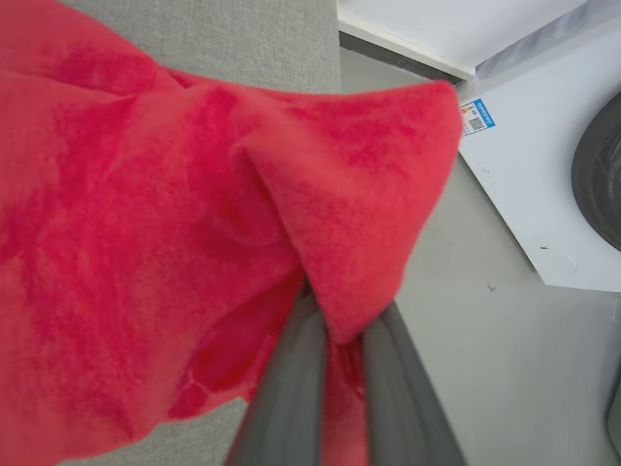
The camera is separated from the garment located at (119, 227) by 13.2 centimetres.
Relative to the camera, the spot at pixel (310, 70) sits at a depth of 21.4 centimetres.
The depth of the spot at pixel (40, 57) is 12.6 centimetres.
